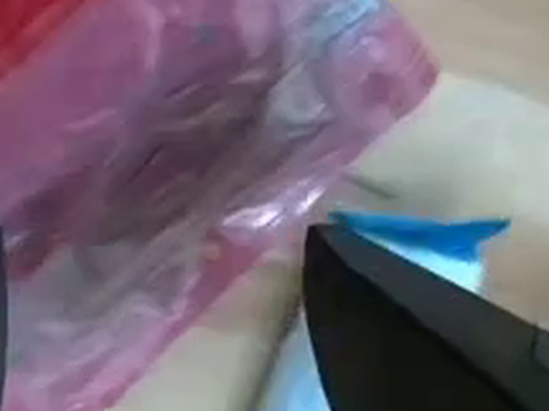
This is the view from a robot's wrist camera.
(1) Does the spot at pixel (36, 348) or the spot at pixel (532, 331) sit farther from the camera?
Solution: The spot at pixel (36, 348)
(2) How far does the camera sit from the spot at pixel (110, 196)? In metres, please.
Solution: About 0.140 meters
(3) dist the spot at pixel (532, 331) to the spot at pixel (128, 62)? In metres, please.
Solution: About 0.077 meters
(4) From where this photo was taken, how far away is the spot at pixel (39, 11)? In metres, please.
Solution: About 0.128 meters
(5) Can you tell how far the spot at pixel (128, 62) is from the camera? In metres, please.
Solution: About 0.134 meters
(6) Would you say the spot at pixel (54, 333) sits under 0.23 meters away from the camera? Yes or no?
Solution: Yes
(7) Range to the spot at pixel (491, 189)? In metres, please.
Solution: About 0.179 meters
